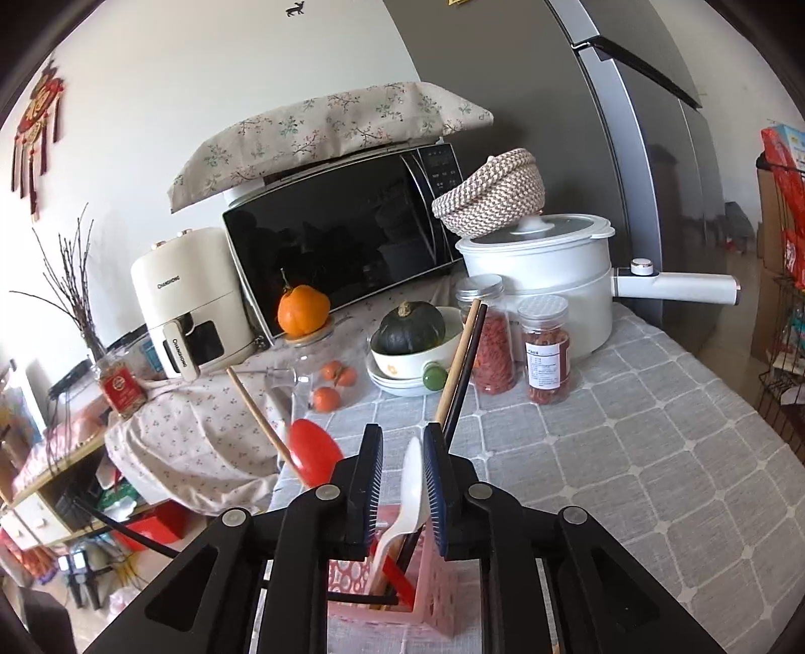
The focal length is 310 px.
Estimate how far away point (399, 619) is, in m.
0.108
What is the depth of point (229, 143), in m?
0.352
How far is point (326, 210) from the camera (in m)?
0.474
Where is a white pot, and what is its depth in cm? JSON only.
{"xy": [560, 255], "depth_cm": 31.1}
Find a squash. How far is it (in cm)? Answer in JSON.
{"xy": [412, 328], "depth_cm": 42.4}
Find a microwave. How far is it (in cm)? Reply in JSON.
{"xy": [350, 228], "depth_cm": 50.2}
